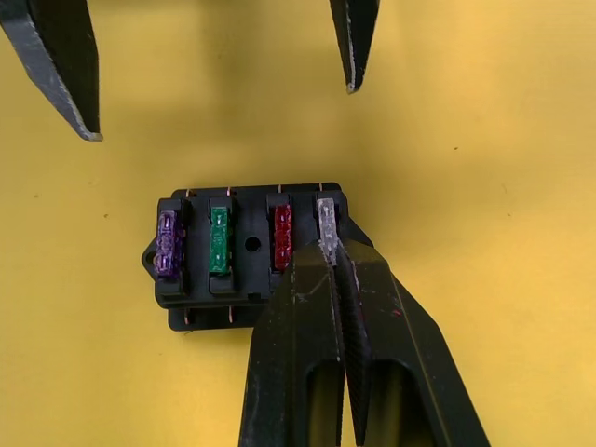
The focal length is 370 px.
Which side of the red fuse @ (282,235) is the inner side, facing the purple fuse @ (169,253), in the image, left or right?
Left.

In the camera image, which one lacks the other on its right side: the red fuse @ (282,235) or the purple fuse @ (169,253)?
The red fuse.

